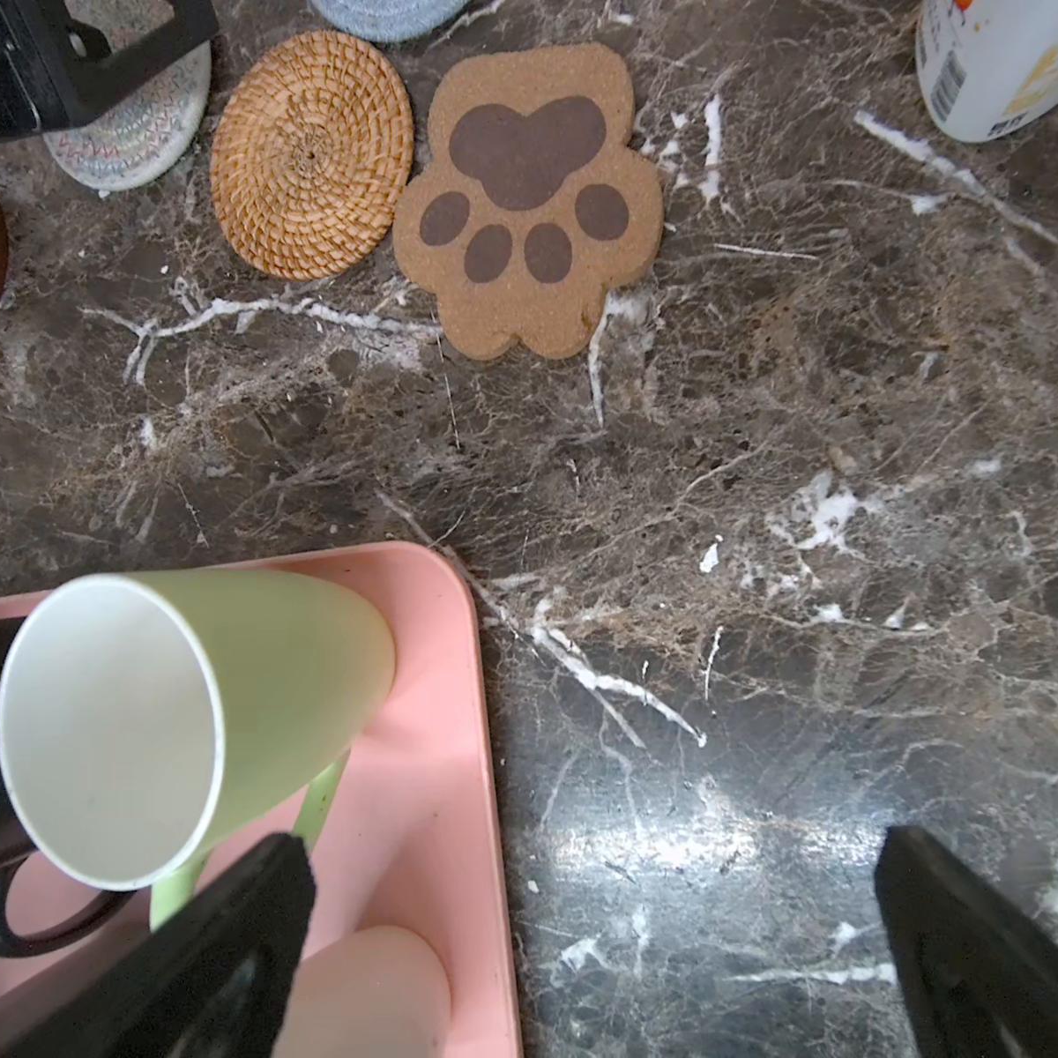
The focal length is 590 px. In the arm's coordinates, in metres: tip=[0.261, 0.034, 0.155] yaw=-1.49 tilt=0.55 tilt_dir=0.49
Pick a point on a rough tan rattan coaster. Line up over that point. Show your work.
Rough tan rattan coaster: at (316, 126)
Going straight down, the gripper lands at: (676, 673)
Error right in the image ≈ -0.161 m
Error up in the image ≈ 0.228 m
Image right, in the arm's axes = (cos(yaw), sin(yaw)) = (cos(-1.49), sin(-1.49)) = (0.081, -0.997)
Image up, in the arm's axes = (-sin(yaw), cos(yaw)) = (0.997, 0.081)
Move = error right · image right + error up · image up = -0.161 · (0.081, -0.997) + 0.228 · (0.997, 0.081) = (0.214, 0.179) m
Goal = tip + move = (0.261, 0.034) + (0.214, 0.179) = (0.475, 0.213) m
Distance to move = √(0.214² + 0.179²) = 0.279 m
Lined up before the move (within 0.02 m)? 0.279 ≥ 0.02, so no
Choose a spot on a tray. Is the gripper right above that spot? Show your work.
Tray: at (410, 843)
Going straight down, the gripper lands at: (676, 673)
Error right in the image ≈ -0.115 m
Error up in the image ≈ -0.073 m
Image right, in the arm's axes = (cos(yaw), sin(yaw)) = (cos(-1.49), sin(-1.49)) = (0.081, -0.997)
Image up, in the arm's axes = (-sin(yaw), cos(yaw)) = (0.997, 0.081)
Move = error right · image right + error up · image up = -0.115 · (0.081, -0.997) + (-0.073) · (0.997, 0.081) = (-0.082, 0.109) m
Goal = tip + move = (0.261, 0.034) + (-0.082, 0.109) = (0.179, 0.143) m
Distance to move = √((-0.082)² + 0.109²) = 0.136 m
Lined up (within 0.02 m)? 0.136 ≥ 0.02, so no
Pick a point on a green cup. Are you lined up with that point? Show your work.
Green cup: at (175, 729)
Going straight down, the gripper lands at: (676, 673)
Error right in the image ≈ -0.171 m
Error up in the image ≈ -0.013 m
Image right, in the arm's axes = (cos(yaw), sin(yaw)) = (cos(-1.49), sin(-1.49)) = (0.081, -0.997)
Image up, in the arm's axes = (-sin(yaw), cos(yaw)) = (0.997, 0.081)
Move = error right · image right + error up · image up = -0.171 · (0.081, -0.997) + (-0.013) · (0.997, 0.081) = (-0.027, 0.169) m
Goal = tip + move = (0.261, 0.034) + (-0.027, 0.169) = (0.234, 0.203) m
Distance to move = √((-0.027)² + 0.169²) = 0.171 m
Lined up (within 0.02 m)? 0.171 ≥ 0.02, so no
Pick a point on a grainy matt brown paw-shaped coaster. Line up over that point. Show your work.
Grainy matt brown paw-shaped coaster: at (527, 218)
Going straight down, the gripper lands at: (676, 673)
Error right in the image ≈ -0.059 m
Error up in the image ≈ 0.175 m
Image right, in the arm's axes = (cos(yaw), sin(yaw)) = (cos(-1.49), sin(-1.49)) = (0.081, -0.997)
Image up, in the arm's axes = (-sin(yaw), cos(yaw)) = (0.997, 0.081)
Move = error right · image right + error up · image up = -0.059 · (0.081, -0.997) + 0.175 · (0.997, 0.081) = (0.170, 0.073) m
Goal = tip + move = (0.261, 0.034) + (0.170, 0.073) = (0.431, 0.107) m
Distance to move = √(0.170² + 0.073²) = 0.185 m
Lined up before the move (within 0.02 m)? 0.185 ≥ 0.02, so no
